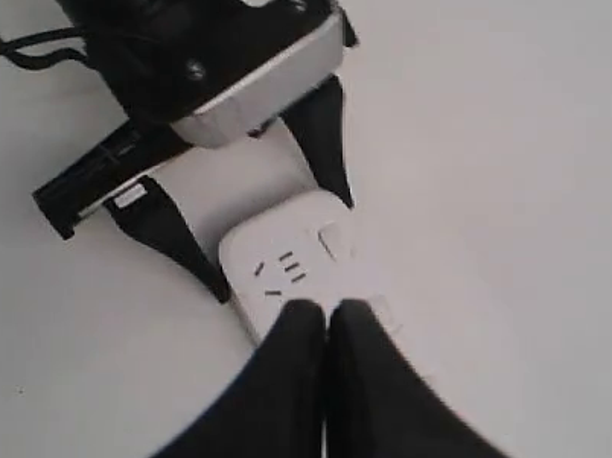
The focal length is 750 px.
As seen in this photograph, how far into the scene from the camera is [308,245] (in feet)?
1.177

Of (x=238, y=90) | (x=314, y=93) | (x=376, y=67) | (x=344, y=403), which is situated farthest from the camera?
(x=376, y=67)

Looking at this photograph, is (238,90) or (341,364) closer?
(341,364)

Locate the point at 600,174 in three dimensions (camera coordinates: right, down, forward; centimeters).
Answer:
(17.3, -3.2, 43.9)

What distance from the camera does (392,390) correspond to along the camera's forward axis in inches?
3.47

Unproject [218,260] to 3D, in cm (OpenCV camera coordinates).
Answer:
(-4.5, 1.6, 38.7)

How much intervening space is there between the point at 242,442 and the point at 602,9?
0.484m

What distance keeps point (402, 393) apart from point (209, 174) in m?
0.327

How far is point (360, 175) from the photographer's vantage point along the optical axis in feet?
1.387

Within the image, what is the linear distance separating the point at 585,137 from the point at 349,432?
1.330 ft

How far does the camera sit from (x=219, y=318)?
15.48 inches

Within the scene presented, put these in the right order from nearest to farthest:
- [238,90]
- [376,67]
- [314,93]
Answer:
[238,90]
[314,93]
[376,67]

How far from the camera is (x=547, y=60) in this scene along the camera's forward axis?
0.466 meters

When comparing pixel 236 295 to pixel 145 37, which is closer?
pixel 145 37

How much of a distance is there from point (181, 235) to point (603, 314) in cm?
22.8

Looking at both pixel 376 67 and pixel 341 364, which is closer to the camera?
pixel 341 364

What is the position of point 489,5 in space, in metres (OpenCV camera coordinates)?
(0.119, -0.145, 0.480)

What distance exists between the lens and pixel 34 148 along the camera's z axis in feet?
1.396

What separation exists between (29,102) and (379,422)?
0.404 metres

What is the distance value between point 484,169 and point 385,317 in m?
0.131

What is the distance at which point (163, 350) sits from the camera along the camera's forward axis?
0.386 m

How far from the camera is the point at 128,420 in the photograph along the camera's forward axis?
1.221ft

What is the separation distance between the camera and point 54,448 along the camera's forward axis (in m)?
0.366
